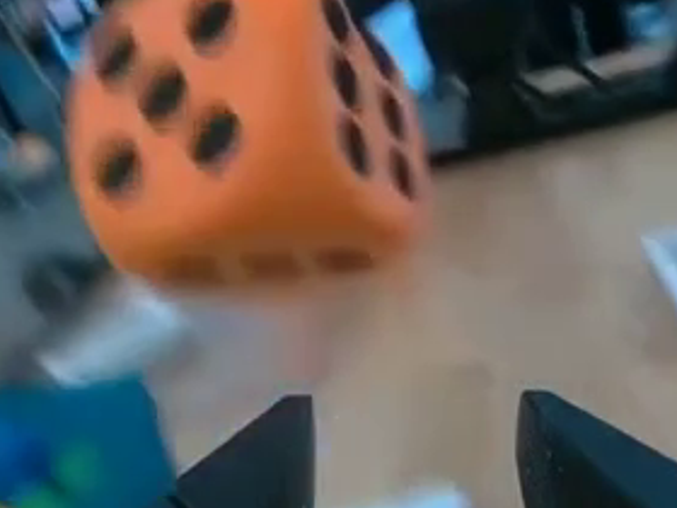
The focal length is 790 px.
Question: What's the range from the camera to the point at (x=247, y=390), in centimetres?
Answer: 47.7 cm

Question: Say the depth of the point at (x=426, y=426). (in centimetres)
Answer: 39.6 cm

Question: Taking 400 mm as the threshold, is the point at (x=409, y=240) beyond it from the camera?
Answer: nope

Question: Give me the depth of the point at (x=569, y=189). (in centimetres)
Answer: 56.9 cm

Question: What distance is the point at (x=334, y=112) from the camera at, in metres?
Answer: 0.202 m

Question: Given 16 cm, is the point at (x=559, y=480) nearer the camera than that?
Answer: yep

